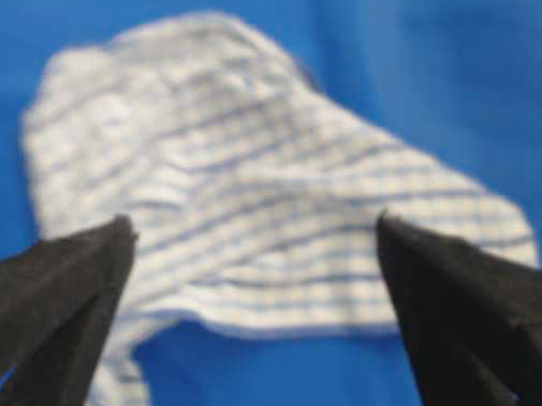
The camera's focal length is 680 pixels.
How far away from the viewer does the towel seen at 258,191 sit (inches)? 14.6
What's the camera's distance to the spot at 382,321 (inches)? 14.4
Is the distance from the camera to the spot at 444,165 greater than the distance to the spot at 530,399? True or false? true
i need the depth for the spot at 211,283
In inches, please. 14.2
What is the distance between the camera and the spot at 220,304 (inches)? 14.2
